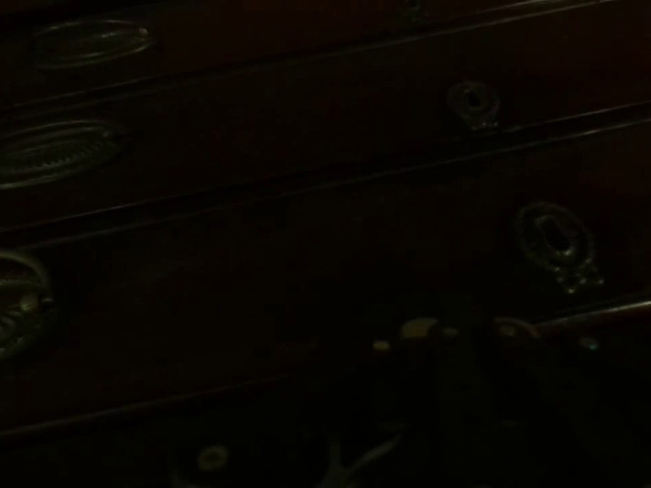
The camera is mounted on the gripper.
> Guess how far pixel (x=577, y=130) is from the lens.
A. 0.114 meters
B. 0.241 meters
B.
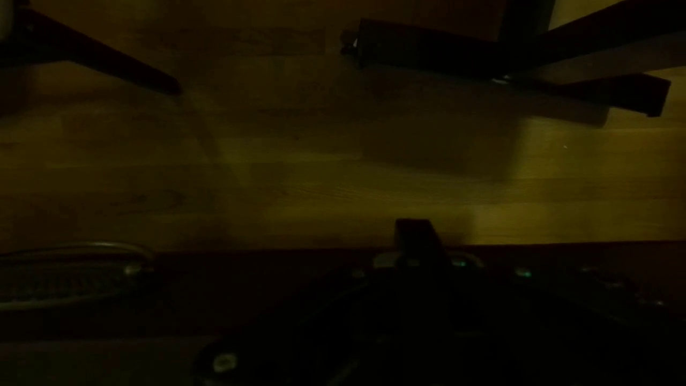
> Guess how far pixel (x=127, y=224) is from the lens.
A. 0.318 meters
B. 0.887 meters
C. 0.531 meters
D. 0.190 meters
B.
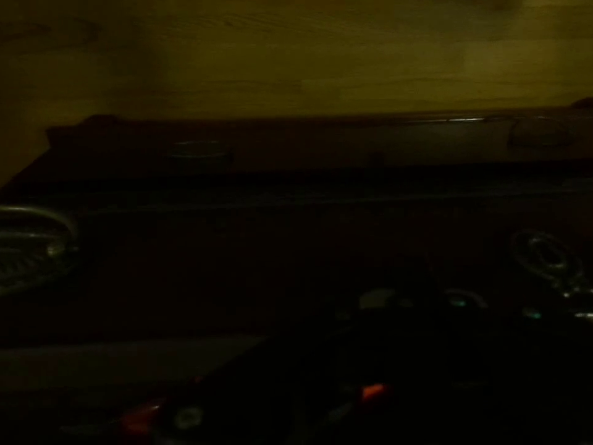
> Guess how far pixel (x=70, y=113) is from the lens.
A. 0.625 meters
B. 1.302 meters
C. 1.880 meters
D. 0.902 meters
D.
